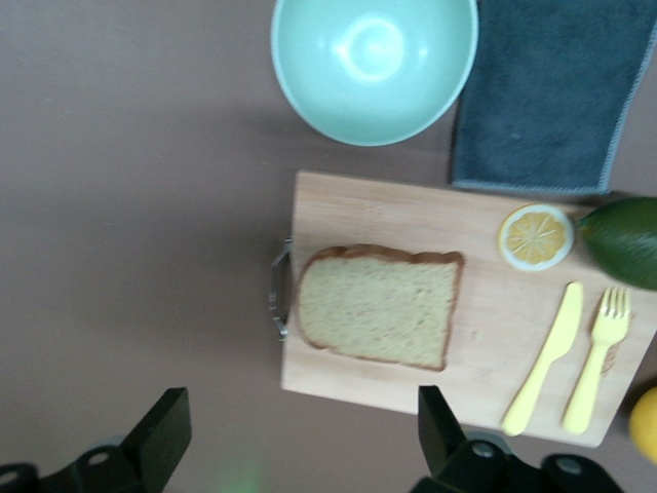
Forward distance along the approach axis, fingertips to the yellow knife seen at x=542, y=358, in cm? 19.6 centimetres
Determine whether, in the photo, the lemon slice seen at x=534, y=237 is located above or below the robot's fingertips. Above
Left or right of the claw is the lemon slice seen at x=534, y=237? Right
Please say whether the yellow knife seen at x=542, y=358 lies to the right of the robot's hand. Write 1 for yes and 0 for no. 1
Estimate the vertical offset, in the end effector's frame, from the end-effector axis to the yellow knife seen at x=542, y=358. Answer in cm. 6.7 centimetres down
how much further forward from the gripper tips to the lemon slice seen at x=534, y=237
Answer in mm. 169 millimetres
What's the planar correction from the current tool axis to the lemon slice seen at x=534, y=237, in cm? 18.1 centimetres right; 4.9 centimetres up
